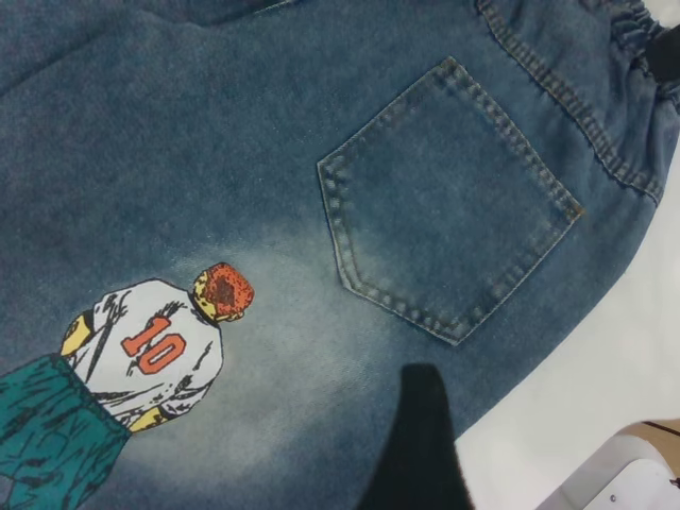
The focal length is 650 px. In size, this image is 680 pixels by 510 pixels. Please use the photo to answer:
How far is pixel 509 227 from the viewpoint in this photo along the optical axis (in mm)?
335

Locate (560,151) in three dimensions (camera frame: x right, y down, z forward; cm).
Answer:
(11.6, -6.1, 35.5)

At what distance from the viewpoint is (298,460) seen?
0.271 meters

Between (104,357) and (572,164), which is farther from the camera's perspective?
(572,164)

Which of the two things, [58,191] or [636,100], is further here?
[636,100]

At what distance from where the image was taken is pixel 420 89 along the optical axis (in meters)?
0.328

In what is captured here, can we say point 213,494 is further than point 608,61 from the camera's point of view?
No

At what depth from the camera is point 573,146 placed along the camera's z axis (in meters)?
0.359

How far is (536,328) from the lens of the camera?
325 millimetres

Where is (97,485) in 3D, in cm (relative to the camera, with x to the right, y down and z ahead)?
(-9.4, 8.4, 24.7)

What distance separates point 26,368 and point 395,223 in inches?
6.63

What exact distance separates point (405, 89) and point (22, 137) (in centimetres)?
17.4

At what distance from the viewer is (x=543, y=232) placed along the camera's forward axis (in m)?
0.341

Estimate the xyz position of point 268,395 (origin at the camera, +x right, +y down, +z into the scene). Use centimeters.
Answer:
(-3.3, 5.6, 27.2)

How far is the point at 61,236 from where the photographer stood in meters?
0.260

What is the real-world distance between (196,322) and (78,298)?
4.6 centimetres

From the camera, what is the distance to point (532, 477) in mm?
298

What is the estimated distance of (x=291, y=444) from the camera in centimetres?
27.2

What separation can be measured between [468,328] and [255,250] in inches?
4.32

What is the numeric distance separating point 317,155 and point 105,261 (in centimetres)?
10.3
